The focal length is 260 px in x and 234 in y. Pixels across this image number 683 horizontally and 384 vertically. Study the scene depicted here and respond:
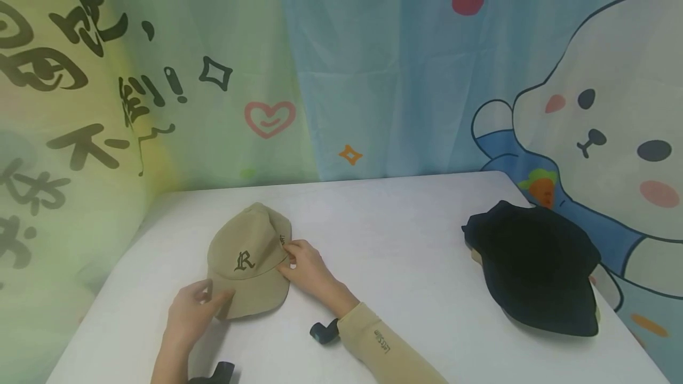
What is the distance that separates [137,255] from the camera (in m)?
0.608

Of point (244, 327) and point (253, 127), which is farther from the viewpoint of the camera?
point (253, 127)

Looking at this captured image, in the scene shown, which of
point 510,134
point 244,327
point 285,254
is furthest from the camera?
point 510,134

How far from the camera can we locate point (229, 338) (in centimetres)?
47.1

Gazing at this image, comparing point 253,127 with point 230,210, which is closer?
point 253,127

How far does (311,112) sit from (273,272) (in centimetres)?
39.3

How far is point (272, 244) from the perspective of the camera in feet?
1.827

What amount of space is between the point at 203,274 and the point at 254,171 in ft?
1.027

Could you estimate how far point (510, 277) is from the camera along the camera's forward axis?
0.495 metres

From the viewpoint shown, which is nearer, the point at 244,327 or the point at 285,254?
the point at 244,327

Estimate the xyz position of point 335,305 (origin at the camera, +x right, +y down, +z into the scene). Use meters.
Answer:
(0.005, 0.213, 0.446)

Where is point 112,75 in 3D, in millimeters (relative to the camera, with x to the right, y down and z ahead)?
(-401, -237, 481)

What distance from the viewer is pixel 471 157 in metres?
0.726

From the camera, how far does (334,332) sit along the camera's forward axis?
445 mm

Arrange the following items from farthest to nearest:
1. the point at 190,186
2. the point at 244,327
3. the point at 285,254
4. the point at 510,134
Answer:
the point at 190,186 > the point at 510,134 > the point at 285,254 > the point at 244,327

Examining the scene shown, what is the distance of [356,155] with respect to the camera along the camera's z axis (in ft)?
2.219

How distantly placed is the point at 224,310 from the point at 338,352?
0.740ft

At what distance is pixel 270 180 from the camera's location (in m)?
0.764

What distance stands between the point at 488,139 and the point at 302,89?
1.598 ft

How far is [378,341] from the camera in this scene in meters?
0.391

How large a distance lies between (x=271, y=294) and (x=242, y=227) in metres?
0.164

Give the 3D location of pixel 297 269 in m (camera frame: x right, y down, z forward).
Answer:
(-0.065, 0.163, 0.498)

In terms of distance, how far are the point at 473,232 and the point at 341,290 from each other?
331mm
